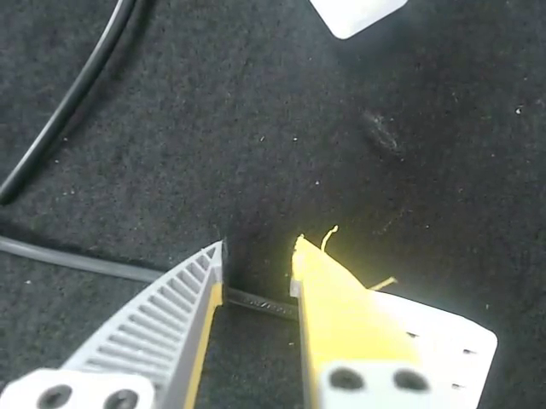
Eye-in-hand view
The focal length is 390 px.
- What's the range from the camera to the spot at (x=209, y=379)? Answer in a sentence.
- The spot at (x=209, y=379) has a depth from the camera of 138 mm.
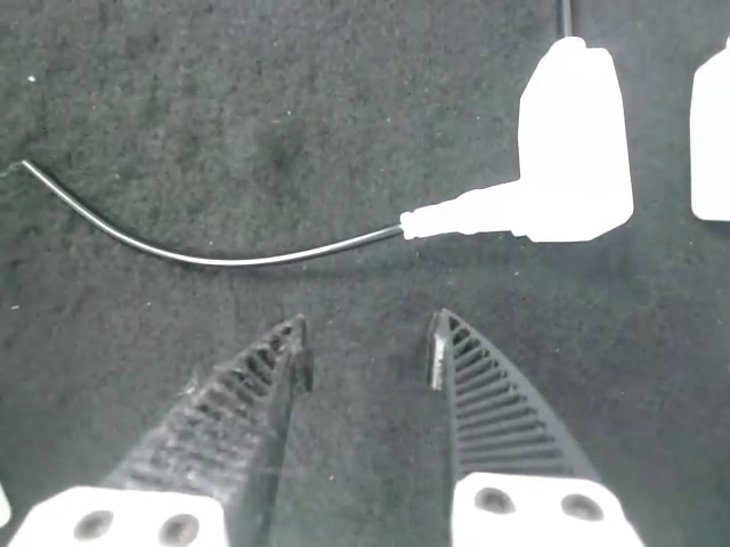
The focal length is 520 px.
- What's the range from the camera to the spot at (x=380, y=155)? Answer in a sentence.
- The spot at (x=380, y=155) has a depth from the camera of 163 mm.
